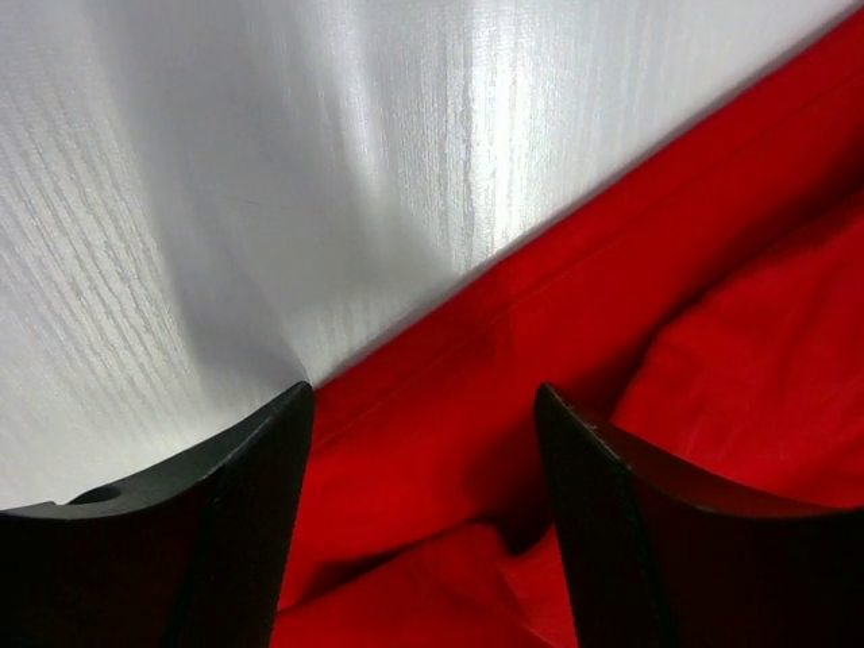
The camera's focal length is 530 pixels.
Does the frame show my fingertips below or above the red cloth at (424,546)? above
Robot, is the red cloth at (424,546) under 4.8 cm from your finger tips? no
